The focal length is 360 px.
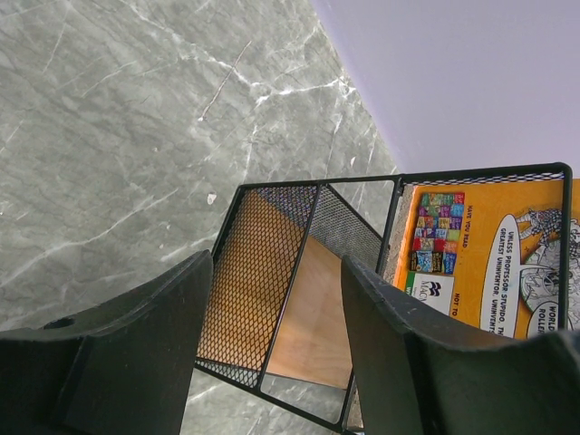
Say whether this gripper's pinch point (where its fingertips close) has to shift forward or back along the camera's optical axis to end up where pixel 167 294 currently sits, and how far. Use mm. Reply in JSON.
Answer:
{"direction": "back", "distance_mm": 51}

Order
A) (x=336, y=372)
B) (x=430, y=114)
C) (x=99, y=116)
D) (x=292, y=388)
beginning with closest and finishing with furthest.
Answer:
(x=99, y=116) < (x=292, y=388) < (x=336, y=372) < (x=430, y=114)

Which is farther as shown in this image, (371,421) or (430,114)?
(430,114)

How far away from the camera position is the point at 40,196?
0.212 m

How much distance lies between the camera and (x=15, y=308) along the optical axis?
0.205 metres

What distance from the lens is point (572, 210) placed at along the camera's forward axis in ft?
0.568

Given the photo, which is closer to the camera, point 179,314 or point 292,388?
point 179,314

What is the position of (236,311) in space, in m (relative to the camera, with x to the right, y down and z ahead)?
(-0.040, 0.070, 0.271)

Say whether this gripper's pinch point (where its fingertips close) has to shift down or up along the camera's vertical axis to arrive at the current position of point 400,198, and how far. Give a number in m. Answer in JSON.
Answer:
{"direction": "up", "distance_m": 0.032}

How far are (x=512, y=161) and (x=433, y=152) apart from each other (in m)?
0.115

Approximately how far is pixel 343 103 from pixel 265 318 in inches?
12.95

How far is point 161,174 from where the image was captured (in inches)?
10.74

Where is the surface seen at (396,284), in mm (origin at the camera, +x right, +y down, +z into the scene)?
(66, 39, 217)

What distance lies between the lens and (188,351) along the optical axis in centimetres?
11.8

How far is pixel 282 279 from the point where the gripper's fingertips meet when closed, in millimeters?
113

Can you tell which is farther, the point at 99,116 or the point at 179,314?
the point at 99,116

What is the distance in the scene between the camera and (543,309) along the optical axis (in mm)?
166

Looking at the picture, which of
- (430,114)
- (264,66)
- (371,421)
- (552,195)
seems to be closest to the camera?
(371,421)

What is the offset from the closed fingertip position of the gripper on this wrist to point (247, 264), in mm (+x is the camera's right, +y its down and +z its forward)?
(-27, 18, 136)

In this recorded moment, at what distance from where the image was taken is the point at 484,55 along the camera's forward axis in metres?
0.404

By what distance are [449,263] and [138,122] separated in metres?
0.230

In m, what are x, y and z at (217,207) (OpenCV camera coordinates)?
(-0.064, -0.011, 0.316)

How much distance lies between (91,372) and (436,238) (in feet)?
0.648

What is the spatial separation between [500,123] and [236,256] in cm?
41.4

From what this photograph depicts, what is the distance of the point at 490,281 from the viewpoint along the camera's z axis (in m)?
0.186

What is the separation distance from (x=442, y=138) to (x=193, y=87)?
40.8 cm

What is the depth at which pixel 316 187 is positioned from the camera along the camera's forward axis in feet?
0.907
